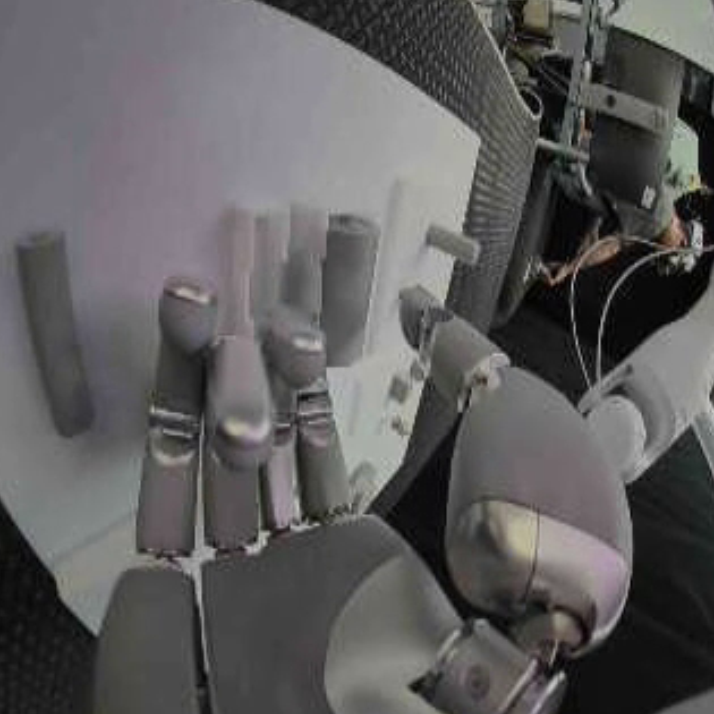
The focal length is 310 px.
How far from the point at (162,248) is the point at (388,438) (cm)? 31.4 cm
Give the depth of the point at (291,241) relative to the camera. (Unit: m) 0.126 m
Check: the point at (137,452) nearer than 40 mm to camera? nope
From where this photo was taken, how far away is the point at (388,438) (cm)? 36.5 cm
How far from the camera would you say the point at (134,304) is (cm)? 9.0 cm
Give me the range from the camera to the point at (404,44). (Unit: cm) 14.7 cm
